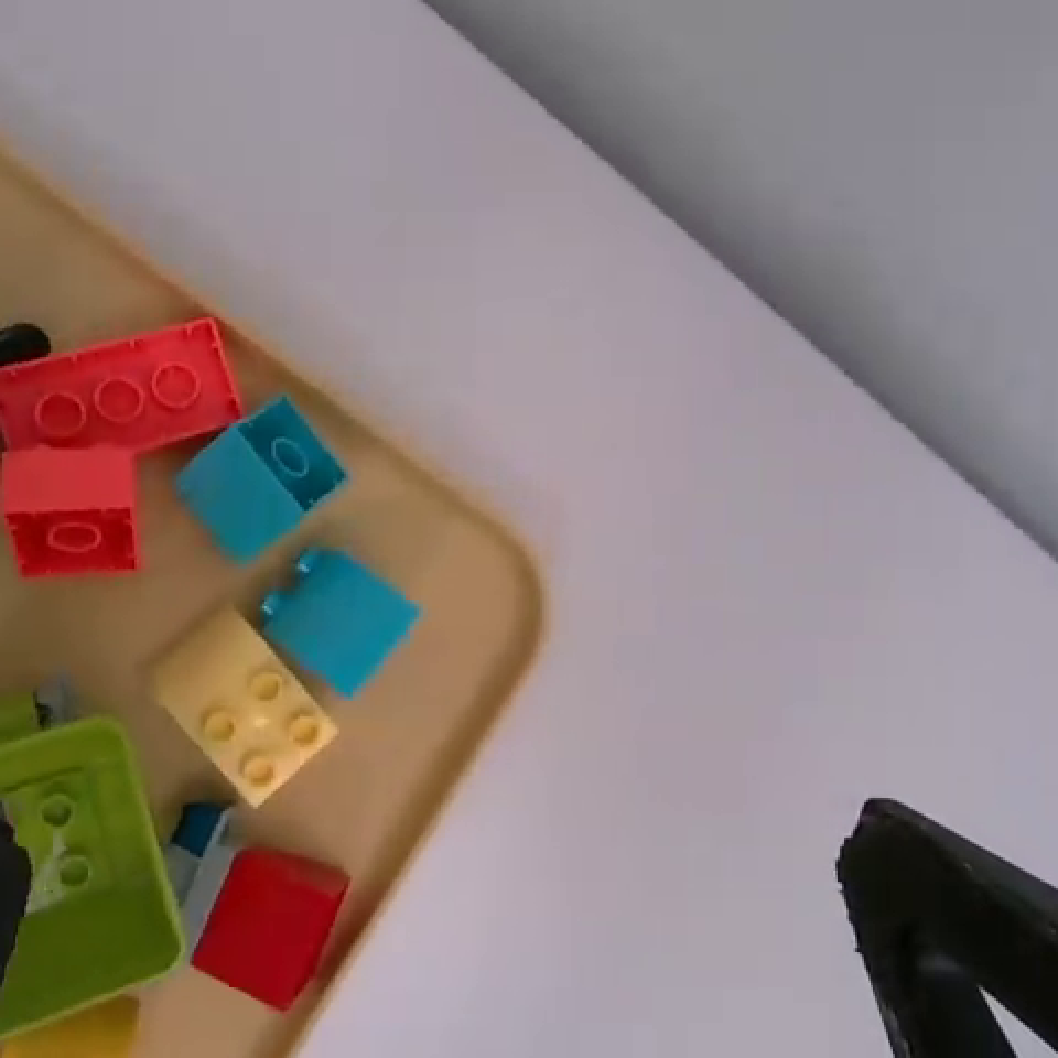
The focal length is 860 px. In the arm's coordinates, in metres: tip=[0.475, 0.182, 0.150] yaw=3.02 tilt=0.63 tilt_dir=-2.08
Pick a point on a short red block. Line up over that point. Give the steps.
Short red block: pixel (67, 505)
Spot straight below the gripper: (282, 724)
Error right in the picture ≈ -0.056 m
Error up in the picture ≈ 0.057 m
Picture right, in the arm's axes = (cos(yaw), sin(yaw)) = (cos(3.02), sin(3.02)) = (-0.993, 0.121)
Picture up, in the arm's axes = (-sin(yaw), cos(yaw)) = (-0.121, -0.993)
Move = error right × picture right + error up × picture up = -0.056 × (-0.993, 0.121) + 0.057 × (-0.121, -0.993) = (0.049, -0.063) m
Goal = tip + move = (0.475, 0.182) + (0.049, -0.063) = (0.524, 0.119) m
Length of the move = √(0.049² + (-0.063)²) = 0.080 m
Already lined up (within 0.02 m)? 0.080 ≥ 0.02, so no
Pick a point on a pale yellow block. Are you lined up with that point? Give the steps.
Pale yellow block: pixel (247, 704)
Spot straight below the gripper: (282, 724)
Error right in the picture ≈ -0.010 m
Error up in the picture ≈ 0.006 m
Picture right, in the arm's axes = (cos(yaw), sin(yaw)) = (cos(3.02), sin(3.02)) = (-0.993, 0.121)
Picture up, in the arm's axes = (-sin(yaw), cos(yaw)) = (-0.121, -0.993)
Move = error right × picture right + error up × picture up = -0.010 × (-0.993, 0.121) + 0.006 × (-0.121, -0.993) = (0.009, -0.007) m
Goal = tip + move = (0.475, 0.182) + (0.009, -0.007) = (0.484, 0.175) m
Length of the move = √(0.009² + (-0.007)²) = 0.011 m
Lined up (within 0.02 m)? 0.011 < 0.02, so yes
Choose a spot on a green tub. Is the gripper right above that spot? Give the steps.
Green tub: pixel (109, 902)
Spot straight below the gripper: (282, 724)
Error right in the picture ≈ -0.043 m
Error up in the picture ≈ -0.042 m
Picture right, in the arm's axes = (cos(yaw), sin(yaw)) = (cos(3.02), sin(3.02)) = (-0.993, 0.121)
Picture up, in the arm's axes = (-sin(yaw), cos(yaw)) = (-0.121, -0.993)
Move = error right × picture right + error up × picture up = -0.043 × (-0.993, 0.121) + (-0.042) × (-0.121, -0.993) = (0.048, 0.037) m
Goal = tip + move = (0.475, 0.182) + (0.048, 0.037) = (0.523, 0.219) m
Length of the move = √(0.048² + 0.037²) = 0.061 m
Lined up (within 0.02 m)? 0.061 ≥ 0.02, so no
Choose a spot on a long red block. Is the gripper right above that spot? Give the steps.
Long red block: pixel (117, 393)
Spot straight below the gripper: (282, 724)
Error right in the picture ≈ -0.047 m
Error up in the picture ≈ 0.092 m
Picture right, in the arm's axes = (cos(yaw), sin(yaw)) = (cos(3.02), sin(3.02)) = (-0.993, 0.121)
Picture up, in the arm's axes = (-sin(yaw), cos(yaw)) = (-0.121, -0.993)
Move = error right × picture right + error up × picture up = -0.047 × (-0.993, 0.121) + 0.092 × (-0.121, -0.993) = (0.036, -0.097) m
Goal = tip + move = (0.475, 0.182) + (0.036, -0.097) = (0.511, 0.085) m
Length of the move = √(0.036² + (-0.097)²) = 0.103 m
Lined up (within 0.02 m)? 0.103 ≥ 0.02, so no
